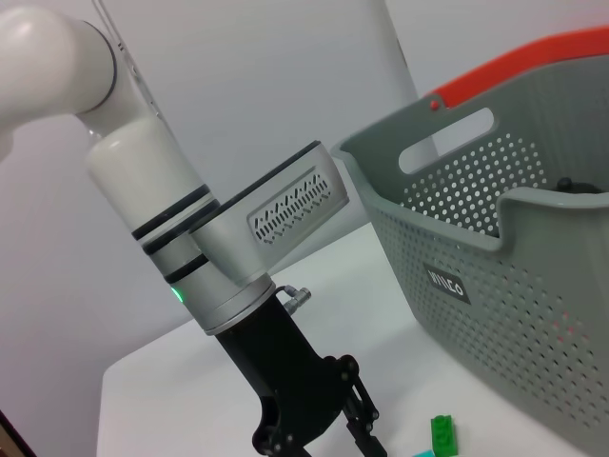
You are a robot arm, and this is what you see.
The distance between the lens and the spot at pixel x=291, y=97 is 788 mm.
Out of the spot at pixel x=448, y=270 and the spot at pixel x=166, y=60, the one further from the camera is the spot at pixel x=166, y=60.
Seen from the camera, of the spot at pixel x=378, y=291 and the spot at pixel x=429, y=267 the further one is the spot at pixel x=378, y=291.
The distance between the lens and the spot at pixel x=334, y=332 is 625 mm.
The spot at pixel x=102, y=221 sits 773 mm from the camera.
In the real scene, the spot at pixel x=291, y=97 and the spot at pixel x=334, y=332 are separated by 339 mm, point to point.
